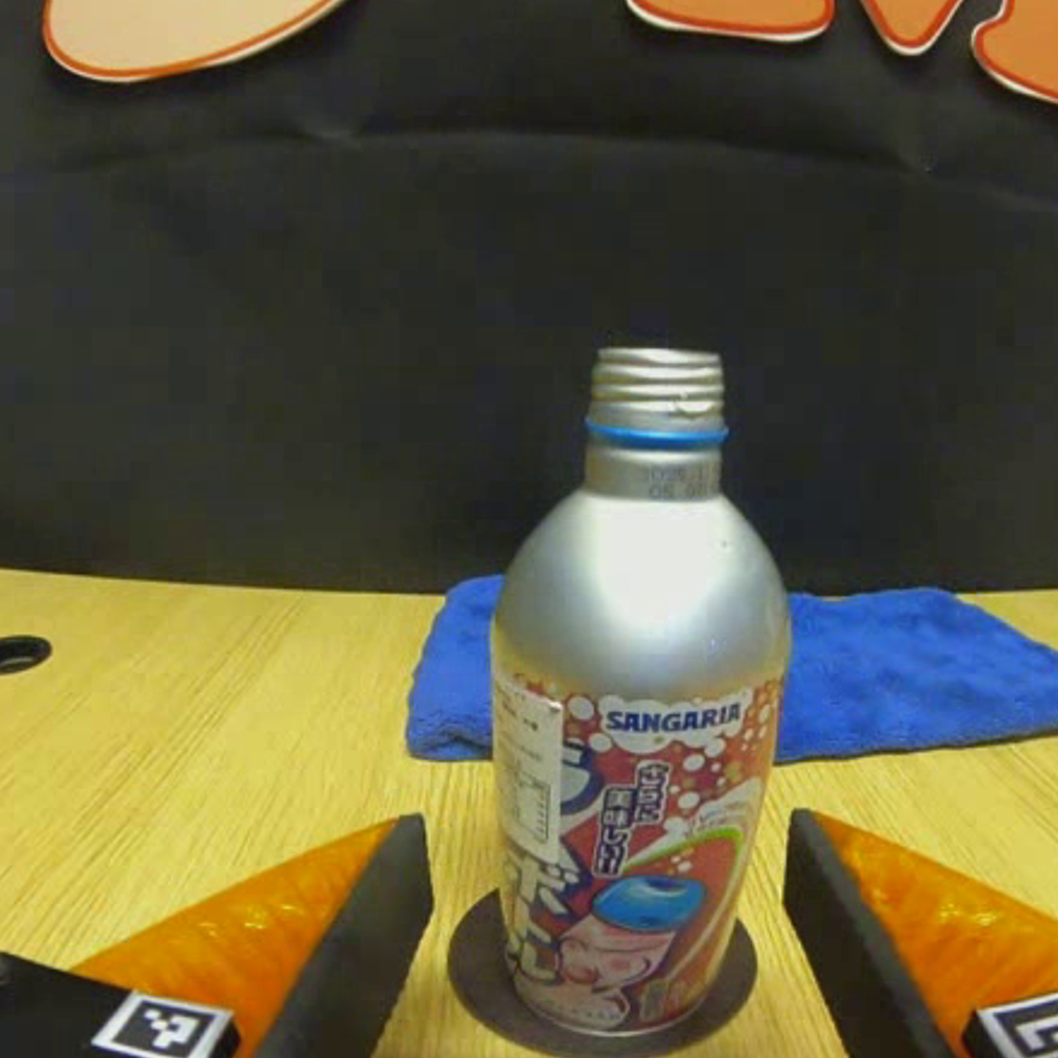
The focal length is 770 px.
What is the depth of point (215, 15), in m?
0.329
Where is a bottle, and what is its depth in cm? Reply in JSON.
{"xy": [640, 604], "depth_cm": 13.5}
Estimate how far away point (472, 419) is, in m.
0.440
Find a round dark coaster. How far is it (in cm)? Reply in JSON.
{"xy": [479, 941], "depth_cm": 20.7}
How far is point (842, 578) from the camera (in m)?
0.498
